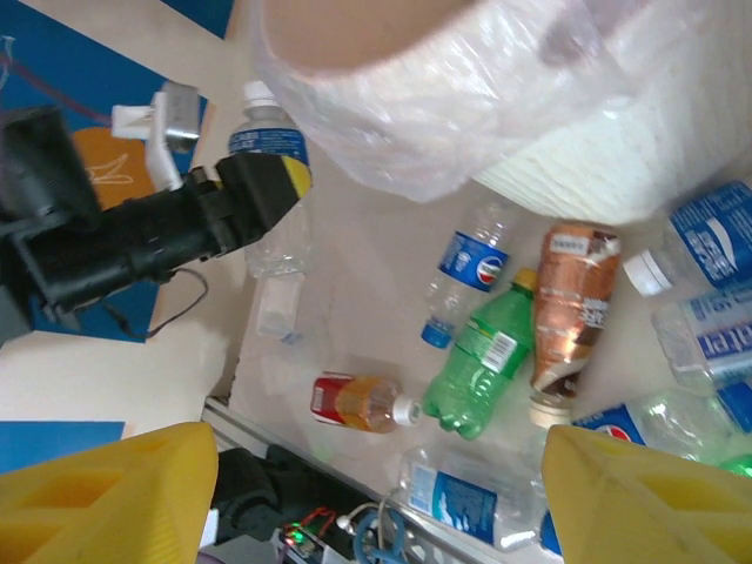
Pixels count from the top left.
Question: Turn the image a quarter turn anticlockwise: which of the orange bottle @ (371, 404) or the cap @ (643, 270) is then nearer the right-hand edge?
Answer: the orange bottle

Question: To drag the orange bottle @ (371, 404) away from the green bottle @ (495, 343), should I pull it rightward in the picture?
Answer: no

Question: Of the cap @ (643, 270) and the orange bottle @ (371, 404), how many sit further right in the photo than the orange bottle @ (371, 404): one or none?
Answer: one

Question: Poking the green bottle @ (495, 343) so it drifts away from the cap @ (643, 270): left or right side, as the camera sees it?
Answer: right

